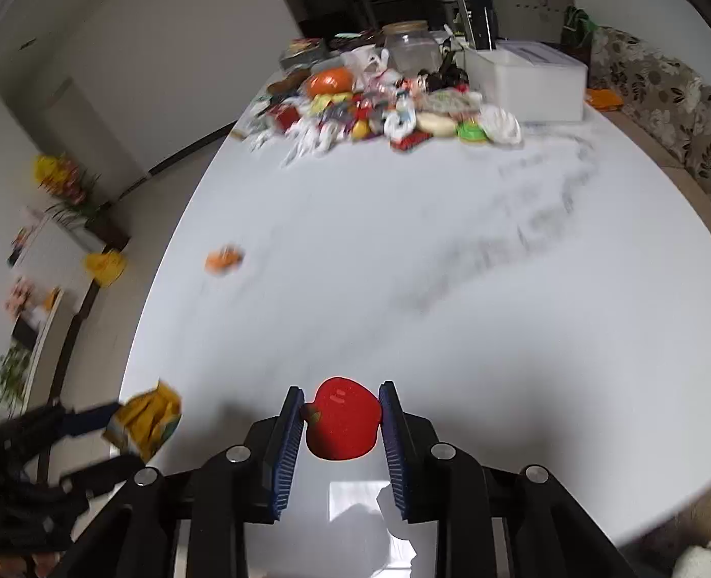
deeper object, pixel <109, 386> vs the table seen at <440, 271> = pixel <109, 386>
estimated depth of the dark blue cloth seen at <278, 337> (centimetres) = Dark blue cloth not visible.
